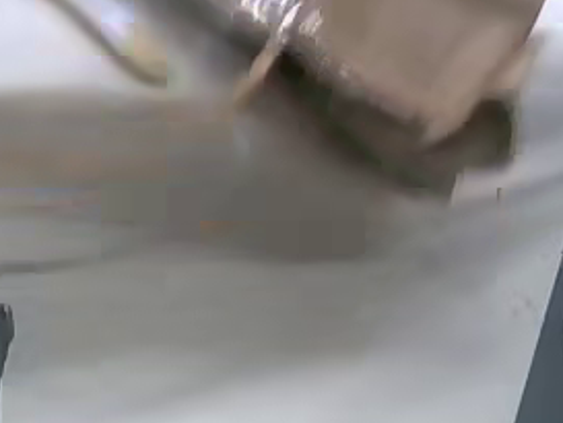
How far apart are point (394, 248) and point (318, 360) in real space, point to point? Give it in centimeters. 6 centimeters
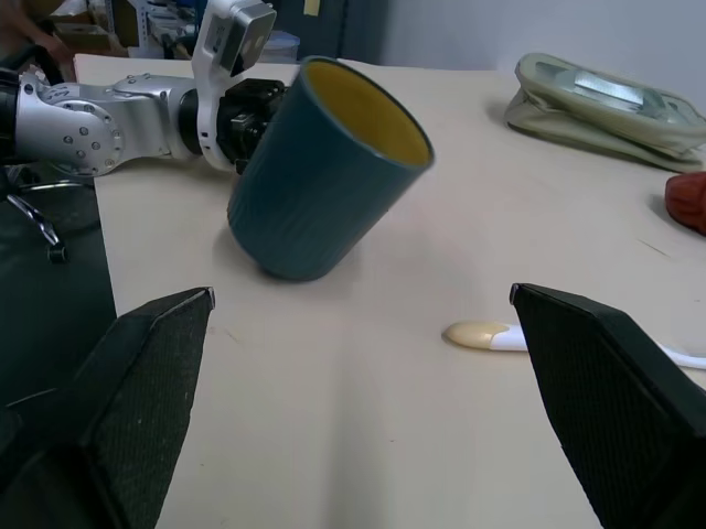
How far apart are point (351, 438) and point (295, 216) in real space, point to point? Give it in centimeters. 11 centimeters
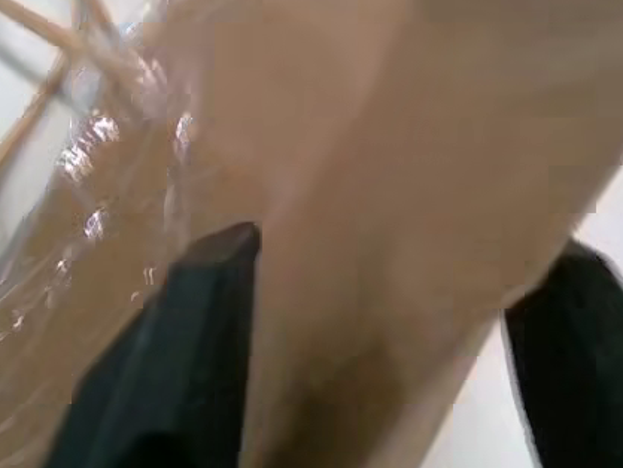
How far apart are point (576, 251) and point (224, 309) in real space, point to point? Give it in centimeters. 5 centimeters
